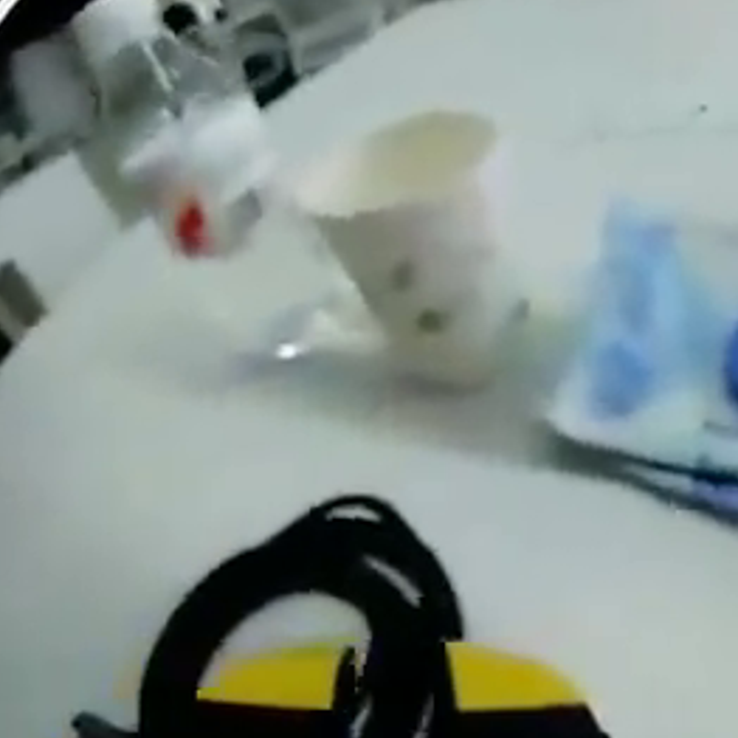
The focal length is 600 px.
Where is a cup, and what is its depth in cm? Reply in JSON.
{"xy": [426, 257], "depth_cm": 17.2}
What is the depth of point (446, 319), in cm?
19.0
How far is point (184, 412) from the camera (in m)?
0.279
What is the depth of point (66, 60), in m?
4.047
